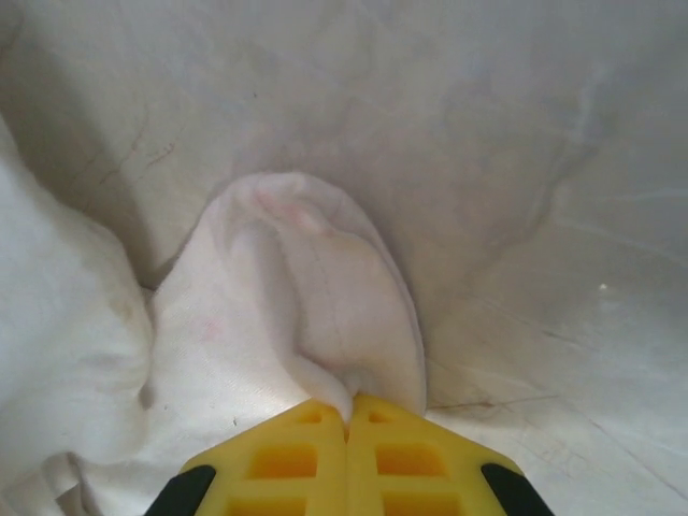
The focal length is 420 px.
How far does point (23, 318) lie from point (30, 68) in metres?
0.054

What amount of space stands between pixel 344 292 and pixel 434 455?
0.104 ft

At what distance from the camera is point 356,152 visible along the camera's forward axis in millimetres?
65

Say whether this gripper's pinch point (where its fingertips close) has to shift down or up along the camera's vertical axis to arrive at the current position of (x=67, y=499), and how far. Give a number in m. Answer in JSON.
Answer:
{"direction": "down", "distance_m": 0.044}

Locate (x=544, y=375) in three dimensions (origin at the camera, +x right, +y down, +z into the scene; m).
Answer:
(0.036, 0.020, 0.073)

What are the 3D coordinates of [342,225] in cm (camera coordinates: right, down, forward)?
(0.1, -0.6, 7.4)

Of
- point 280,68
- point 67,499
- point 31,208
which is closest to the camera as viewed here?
point 280,68

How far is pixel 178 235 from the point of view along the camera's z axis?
96 mm

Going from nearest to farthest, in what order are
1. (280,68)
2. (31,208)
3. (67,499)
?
(280,68) → (31,208) → (67,499)

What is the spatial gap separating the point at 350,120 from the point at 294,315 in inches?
1.61

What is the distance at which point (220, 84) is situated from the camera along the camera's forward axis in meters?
0.069

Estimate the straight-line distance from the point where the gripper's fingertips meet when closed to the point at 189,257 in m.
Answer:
0.050

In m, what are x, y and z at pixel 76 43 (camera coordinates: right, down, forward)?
(-0.049, -0.040, 0.078)

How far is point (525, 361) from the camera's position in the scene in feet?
0.239

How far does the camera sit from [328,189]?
72 millimetres

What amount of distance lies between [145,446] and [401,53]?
126 millimetres

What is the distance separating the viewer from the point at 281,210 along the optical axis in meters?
0.077

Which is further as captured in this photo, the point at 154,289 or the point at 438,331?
the point at 154,289

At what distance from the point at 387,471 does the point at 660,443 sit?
0.150 feet

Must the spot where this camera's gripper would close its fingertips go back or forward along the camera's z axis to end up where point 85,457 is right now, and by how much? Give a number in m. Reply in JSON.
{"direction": "forward", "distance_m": 0.028}

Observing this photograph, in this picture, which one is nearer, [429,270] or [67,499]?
[429,270]

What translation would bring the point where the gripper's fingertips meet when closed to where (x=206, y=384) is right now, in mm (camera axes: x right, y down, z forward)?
(-35, -4, 13)

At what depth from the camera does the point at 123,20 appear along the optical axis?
7.1 cm

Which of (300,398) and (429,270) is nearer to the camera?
(429,270)

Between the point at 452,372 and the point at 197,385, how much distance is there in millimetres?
64

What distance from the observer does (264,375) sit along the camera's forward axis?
0.097 m

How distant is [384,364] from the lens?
84 millimetres
